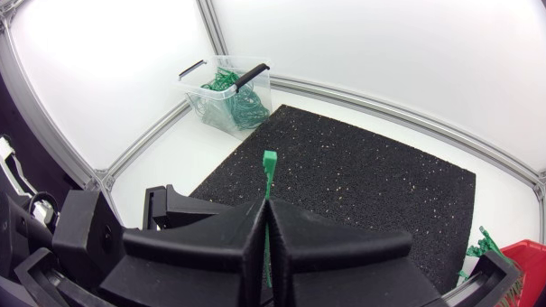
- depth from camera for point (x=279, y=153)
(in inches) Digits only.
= 19.4
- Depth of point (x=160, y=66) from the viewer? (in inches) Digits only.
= 24.3
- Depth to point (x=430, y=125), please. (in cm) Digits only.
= 42.6
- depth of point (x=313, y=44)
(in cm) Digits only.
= 55.0
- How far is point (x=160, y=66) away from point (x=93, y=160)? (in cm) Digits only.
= 42.3
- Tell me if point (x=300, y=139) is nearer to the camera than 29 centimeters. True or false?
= false
